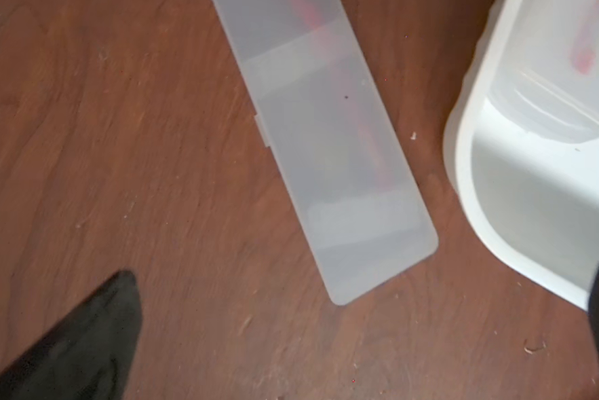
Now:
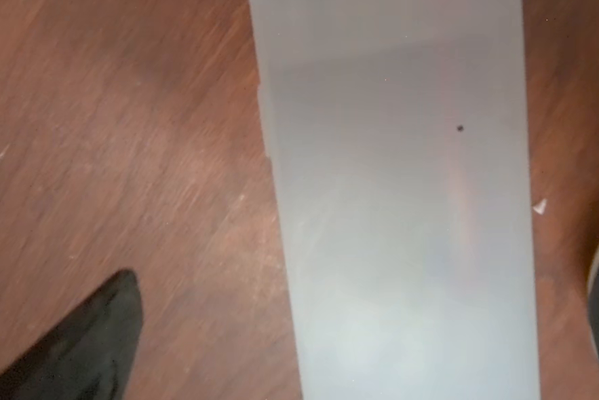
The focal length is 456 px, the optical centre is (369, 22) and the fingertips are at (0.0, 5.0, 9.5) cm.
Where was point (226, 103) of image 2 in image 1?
[241, 133]
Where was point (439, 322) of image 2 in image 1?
[370, 200]
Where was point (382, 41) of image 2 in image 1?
[306, 75]
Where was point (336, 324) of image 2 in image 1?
[321, 219]
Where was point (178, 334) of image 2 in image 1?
[246, 270]
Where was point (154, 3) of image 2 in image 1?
[196, 95]
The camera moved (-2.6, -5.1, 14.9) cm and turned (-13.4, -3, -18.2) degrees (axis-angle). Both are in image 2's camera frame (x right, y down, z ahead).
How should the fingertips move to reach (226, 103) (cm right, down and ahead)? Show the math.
In image 1: (241, 133)
Lens distortion: small, but non-square pixels can throw off triangulation
Estimated depth ≈ 14.0 cm
Right of the camera ≈ -4.4 cm
Down from the camera ≈ 2.3 cm
Offset = (right, down, depth) − fingertips = (-4.4, 2.3, 14.0) − (0.0, 5.0, 9.5) = (-4.4, -2.7, 4.5) cm
Would closing now pinch that exact spot? no
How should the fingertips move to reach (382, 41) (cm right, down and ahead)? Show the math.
In image 1: (306, 75)
Lens distortion: small
With the camera's turn undone = (306, 75) rotated by (13.4, 3, 18.2) degrees = (333, -49)
Disparity in y = -49 − 41 = -90 px
Pixels from centre = -49 − 22 = -71 px
Depth = (focal length × move down − pixels from centre × move ahead) ÷ disparity = (456 × (-5.1) − (-71) × 14.9) ÷ (-90) = (-2325.6 − (-1057.9)) ÷ (-90) = -1267.7 ÷ (-90) = 14.1 cm
Right of the camera = (x − centre x) × depth ÷ focal length = (382 − 369) × 14.1 ÷ 456 = 0.4 cm
Down from the camera = (y − centre y) × depth ÷ focal length = (41 − 22) × 14.1 ÷ 456 = 0.6 cm
Offset = (right, down, depth) − fingertips = (0.4, 0.6, 14.1) − (0.0, 5.0, 9.5) = (0.4, -4.4, 4.6) cm
Would closing now pinch that exact spot? no
